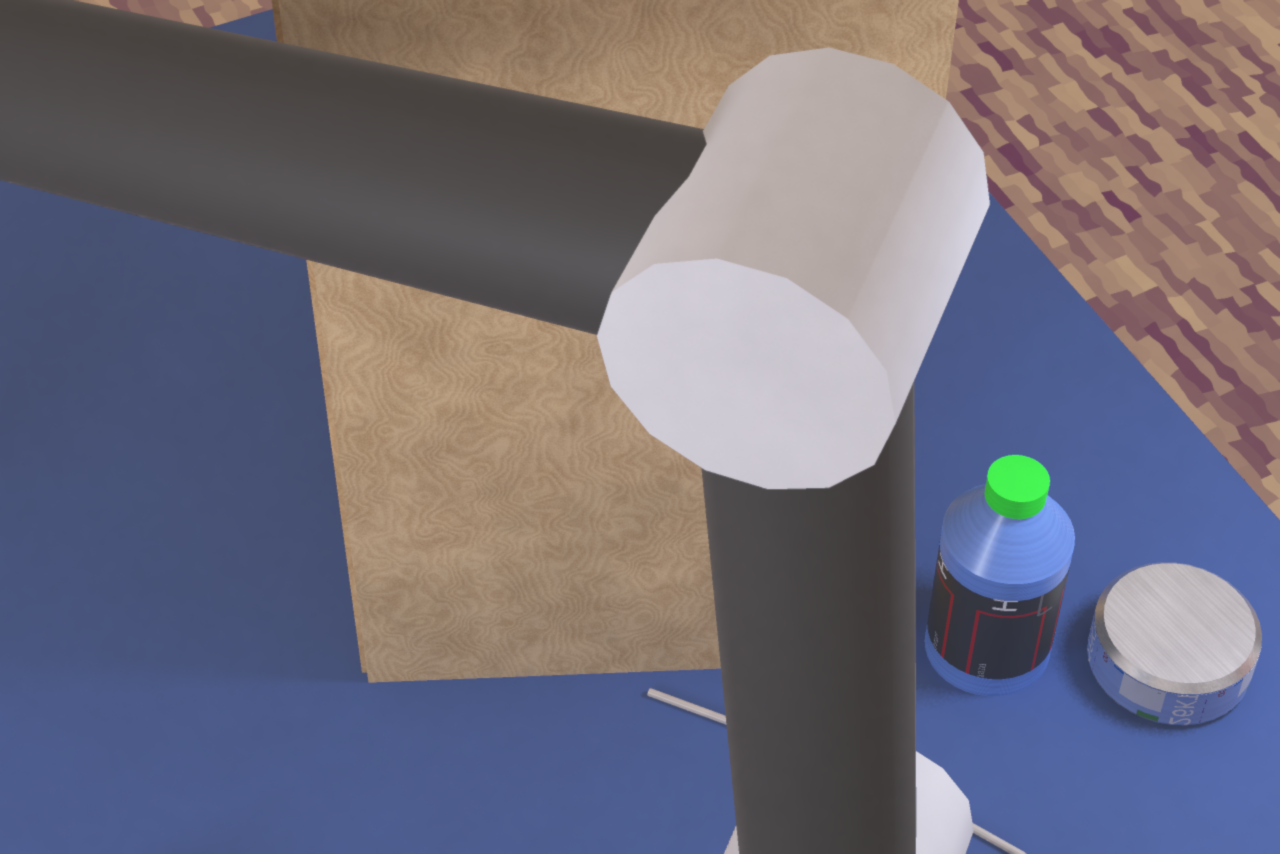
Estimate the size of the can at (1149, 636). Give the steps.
Real size ~ 8.3 cm
Edge pixels: (1093, 619), (1254, 668)
Size in the image = sqrt((1254 - 1093)**2 + (668 - 619)**2) = 168 px
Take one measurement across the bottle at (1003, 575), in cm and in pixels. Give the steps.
Real size ~ 6.4 cm
Edge pixels: (936, 564), (1065, 586)
Size in the image = sqrt((1065 - 936)**2 + (586 - 564)**2) = 131 px
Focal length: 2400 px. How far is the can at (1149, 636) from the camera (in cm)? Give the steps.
Depth = focal length * real size / size in the image = 2400 * 8.3 / 168 = 118.6 cm
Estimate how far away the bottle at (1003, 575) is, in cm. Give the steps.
Depth = focal length * real size / size in the image = 2400 * 6.4 / 131 = 117.3 cm
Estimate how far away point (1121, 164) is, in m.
2.631
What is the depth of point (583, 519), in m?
1.152
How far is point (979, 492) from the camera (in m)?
1.181
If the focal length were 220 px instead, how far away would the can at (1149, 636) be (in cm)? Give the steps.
Depth = focal length * real size / size in the image = 220 * 8.3 / 168 = 10.9 cm
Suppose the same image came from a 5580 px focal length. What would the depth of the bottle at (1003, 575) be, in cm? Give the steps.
Depth = focal length * real size / size in the image = 5580 * 6.4 / 131 = 272.6 cm
